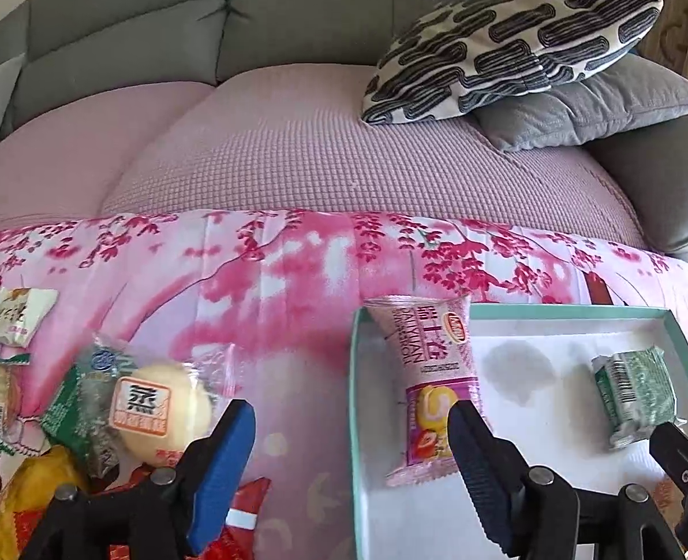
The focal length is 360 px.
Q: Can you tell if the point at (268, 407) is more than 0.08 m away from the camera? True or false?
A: True
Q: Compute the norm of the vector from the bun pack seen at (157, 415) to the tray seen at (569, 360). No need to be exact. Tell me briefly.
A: approx 0.27 m
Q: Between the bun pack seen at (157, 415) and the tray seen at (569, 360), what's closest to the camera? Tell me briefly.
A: That's the bun pack.
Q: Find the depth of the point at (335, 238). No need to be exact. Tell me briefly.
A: I'd estimate 0.28 m.
